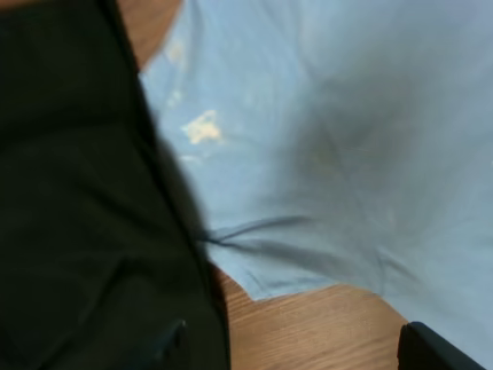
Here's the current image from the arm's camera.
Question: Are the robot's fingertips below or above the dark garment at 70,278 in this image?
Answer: below

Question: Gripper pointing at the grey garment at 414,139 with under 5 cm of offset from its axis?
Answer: no

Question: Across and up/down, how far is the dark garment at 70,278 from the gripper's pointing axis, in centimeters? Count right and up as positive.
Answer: (-17.5, -10.0)

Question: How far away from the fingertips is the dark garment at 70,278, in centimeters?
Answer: 25.9

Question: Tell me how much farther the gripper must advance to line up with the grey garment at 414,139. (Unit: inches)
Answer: 6.3

